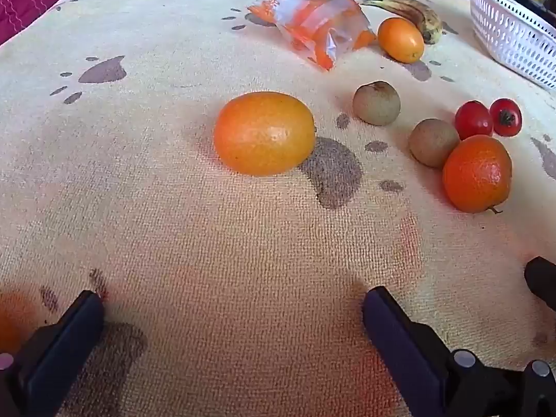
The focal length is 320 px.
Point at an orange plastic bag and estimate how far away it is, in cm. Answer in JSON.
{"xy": [313, 17], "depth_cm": 19.6}
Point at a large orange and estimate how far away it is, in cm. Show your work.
Pixel: (264, 132)
Edge pixels: (213, 133), (315, 133)
Size in pixels = 315 - 213 = 102 px
True size ≈ 4.4 cm
Distance from the camera = focal length × true size / size in pixels = 320 × 4.4 / 102 = 13.8 cm
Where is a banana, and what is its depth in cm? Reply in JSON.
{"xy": [408, 11], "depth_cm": 28.3}
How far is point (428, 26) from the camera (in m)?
0.242
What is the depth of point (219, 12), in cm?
28.1
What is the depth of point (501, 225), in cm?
12.6
